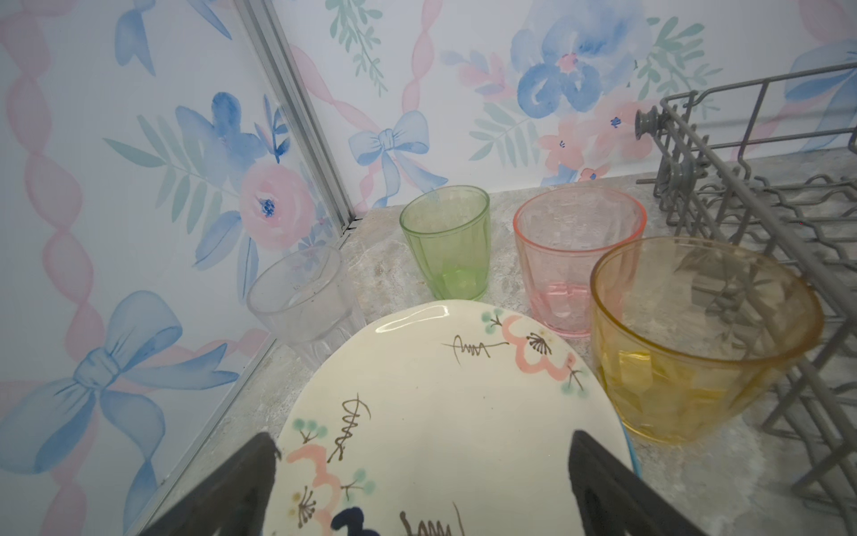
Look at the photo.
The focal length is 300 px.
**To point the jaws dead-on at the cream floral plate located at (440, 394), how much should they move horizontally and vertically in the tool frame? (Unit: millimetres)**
15 millimeters right, 74 millimeters down

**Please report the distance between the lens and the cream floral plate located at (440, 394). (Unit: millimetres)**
207 millimeters

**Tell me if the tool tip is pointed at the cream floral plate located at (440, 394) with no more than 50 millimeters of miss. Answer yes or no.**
no

